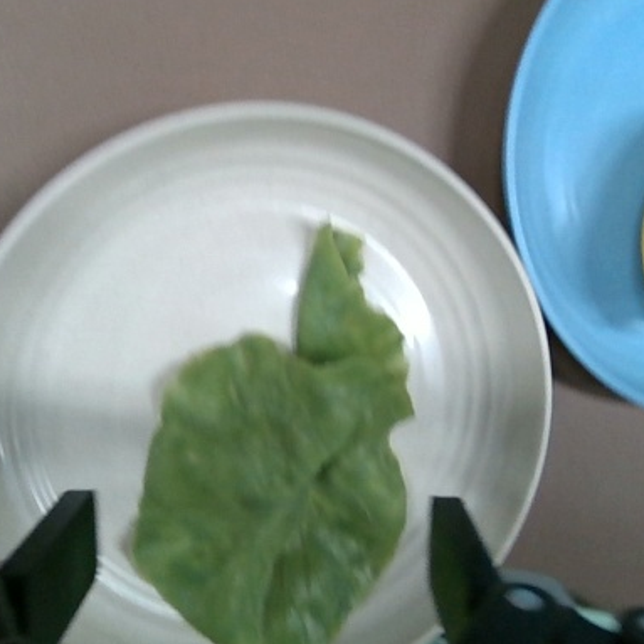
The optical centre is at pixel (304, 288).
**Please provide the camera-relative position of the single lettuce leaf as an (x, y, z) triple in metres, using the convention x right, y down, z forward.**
(-0.010, 0.073, 0.221)

